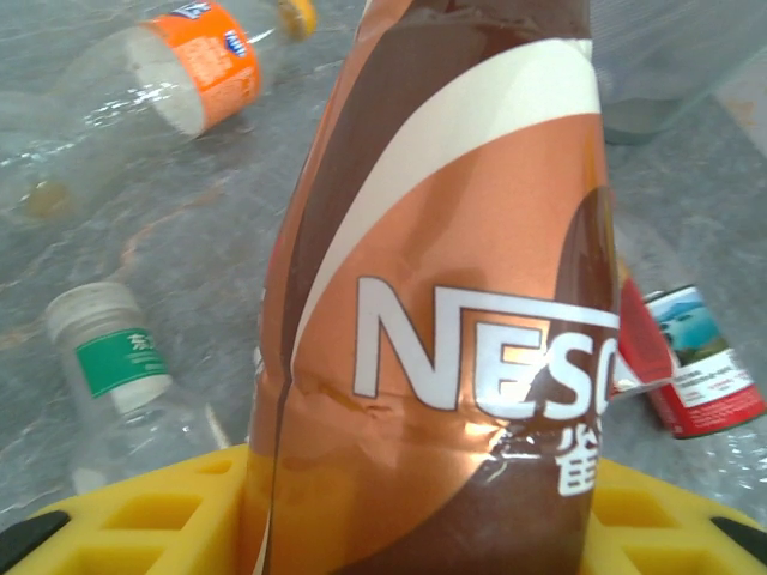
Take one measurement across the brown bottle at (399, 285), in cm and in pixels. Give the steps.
Real size ≈ 4.8 cm
Edges: (269, 274), (616, 305)
Apparent size = sqrt((616 - 269)^2 + (305 - 274)^2) = 348 px
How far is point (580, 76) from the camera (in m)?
0.061
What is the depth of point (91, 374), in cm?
21.4
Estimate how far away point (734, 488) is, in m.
0.336
